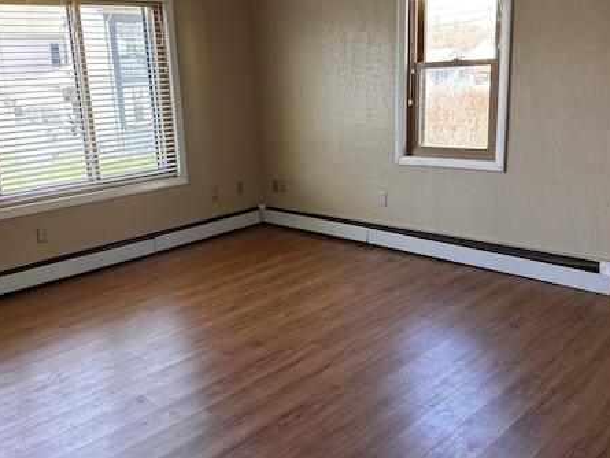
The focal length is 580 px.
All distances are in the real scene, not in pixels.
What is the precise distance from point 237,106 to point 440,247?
2366 millimetres

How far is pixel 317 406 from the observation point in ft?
8.76

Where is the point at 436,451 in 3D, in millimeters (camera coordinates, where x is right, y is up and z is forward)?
(514, -878, 2360)

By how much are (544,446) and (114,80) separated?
3994 mm

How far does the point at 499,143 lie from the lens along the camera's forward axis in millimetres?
4218

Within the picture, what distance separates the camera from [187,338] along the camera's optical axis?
133 inches

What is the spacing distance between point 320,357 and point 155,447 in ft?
3.43

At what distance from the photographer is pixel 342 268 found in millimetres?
4527

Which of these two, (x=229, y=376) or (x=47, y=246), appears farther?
(x=47, y=246)

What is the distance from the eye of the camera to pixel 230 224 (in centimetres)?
566

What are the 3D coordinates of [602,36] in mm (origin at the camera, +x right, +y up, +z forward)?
(1804, 1177, 3683)

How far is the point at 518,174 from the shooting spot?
13.8 feet

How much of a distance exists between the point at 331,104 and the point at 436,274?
1830 mm

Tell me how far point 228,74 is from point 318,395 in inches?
142

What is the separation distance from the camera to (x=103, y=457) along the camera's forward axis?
7.61 ft

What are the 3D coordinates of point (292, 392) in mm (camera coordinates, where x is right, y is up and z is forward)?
(-62, -780, 2788)

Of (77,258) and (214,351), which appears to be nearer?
(214,351)

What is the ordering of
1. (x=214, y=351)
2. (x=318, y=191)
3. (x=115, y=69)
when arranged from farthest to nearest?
(x=318, y=191) > (x=115, y=69) > (x=214, y=351)

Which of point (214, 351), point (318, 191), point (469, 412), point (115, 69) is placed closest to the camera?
point (469, 412)

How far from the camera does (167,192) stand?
16.8 ft

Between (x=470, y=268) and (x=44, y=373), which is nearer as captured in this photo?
(x=44, y=373)

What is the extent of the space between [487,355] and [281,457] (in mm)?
1333

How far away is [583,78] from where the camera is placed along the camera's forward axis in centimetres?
380
